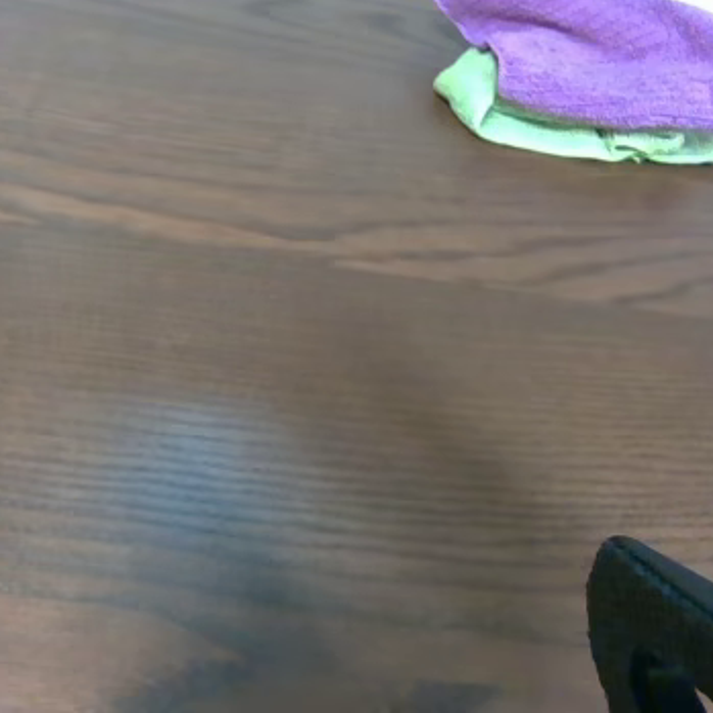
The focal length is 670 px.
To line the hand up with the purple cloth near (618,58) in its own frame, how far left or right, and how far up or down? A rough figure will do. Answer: 22 cm right; 6 cm up
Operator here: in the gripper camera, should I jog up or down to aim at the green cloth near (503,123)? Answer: Up
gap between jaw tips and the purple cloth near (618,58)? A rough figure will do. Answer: About 44 cm
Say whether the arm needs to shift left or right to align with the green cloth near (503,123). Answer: Right
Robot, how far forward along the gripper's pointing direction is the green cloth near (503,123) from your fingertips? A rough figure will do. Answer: About 35 cm
